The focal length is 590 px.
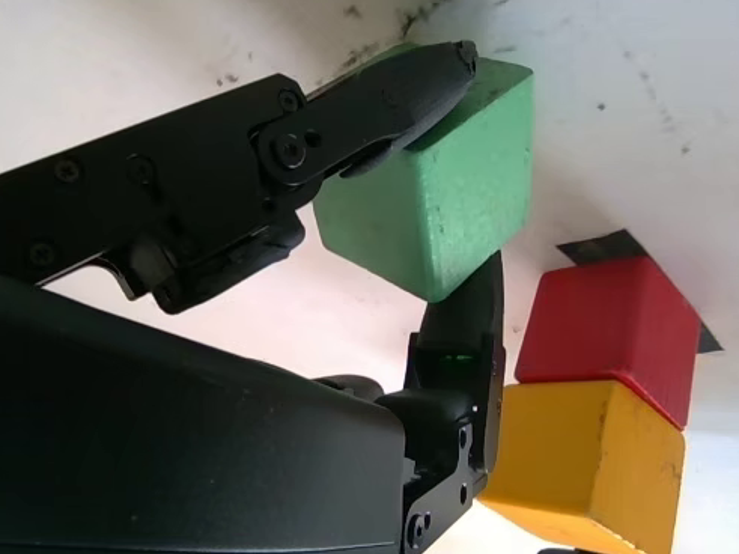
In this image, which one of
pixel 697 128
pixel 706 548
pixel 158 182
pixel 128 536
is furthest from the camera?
pixel 706 548

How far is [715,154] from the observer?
0.170 meters

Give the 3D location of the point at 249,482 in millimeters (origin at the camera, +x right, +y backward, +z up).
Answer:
(-14, -70, -24)

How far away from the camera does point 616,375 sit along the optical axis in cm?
19.8

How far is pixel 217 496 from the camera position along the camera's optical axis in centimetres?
6.6

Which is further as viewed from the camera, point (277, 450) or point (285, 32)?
point (285, 32)

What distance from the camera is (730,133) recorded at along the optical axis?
0.163 m

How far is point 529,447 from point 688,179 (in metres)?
0.101

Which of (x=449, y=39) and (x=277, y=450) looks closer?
(x=277, y=450)

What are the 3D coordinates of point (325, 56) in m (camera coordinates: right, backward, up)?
(-0.014, -0.192, 0.072)

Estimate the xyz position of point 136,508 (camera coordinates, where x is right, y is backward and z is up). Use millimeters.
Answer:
(-23, -59, -23)

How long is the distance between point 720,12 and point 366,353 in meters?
0.303

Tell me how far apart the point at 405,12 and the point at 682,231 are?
11.8cm

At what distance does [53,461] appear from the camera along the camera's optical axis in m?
0.053

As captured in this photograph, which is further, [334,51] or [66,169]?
[334,51]

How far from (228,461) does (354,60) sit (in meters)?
0.152

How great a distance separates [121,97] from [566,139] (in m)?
0.185

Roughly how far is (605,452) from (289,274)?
0.668 feet

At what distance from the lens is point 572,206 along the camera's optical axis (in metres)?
0.210

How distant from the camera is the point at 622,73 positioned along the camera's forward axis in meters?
0.159

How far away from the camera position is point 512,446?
212 mm

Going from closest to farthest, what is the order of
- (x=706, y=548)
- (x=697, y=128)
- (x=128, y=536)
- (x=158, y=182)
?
(x=128, y=536) → (x=158, y=182) → (x=697, y=128) → (x=706, y=548)

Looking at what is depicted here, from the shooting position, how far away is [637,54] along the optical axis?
0.153 m
